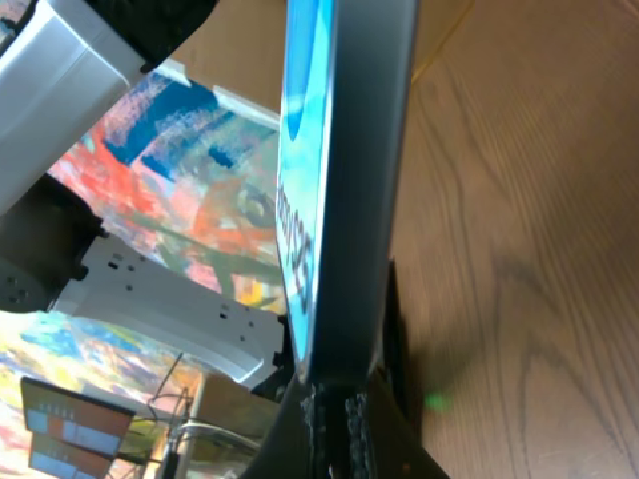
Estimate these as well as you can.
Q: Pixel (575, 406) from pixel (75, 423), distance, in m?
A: about 1.675 m
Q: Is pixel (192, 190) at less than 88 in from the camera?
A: yes
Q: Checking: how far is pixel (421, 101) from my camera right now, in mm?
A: about 744 mm
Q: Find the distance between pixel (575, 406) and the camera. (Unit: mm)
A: about 303 mm
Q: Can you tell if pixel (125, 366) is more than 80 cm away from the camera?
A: yes
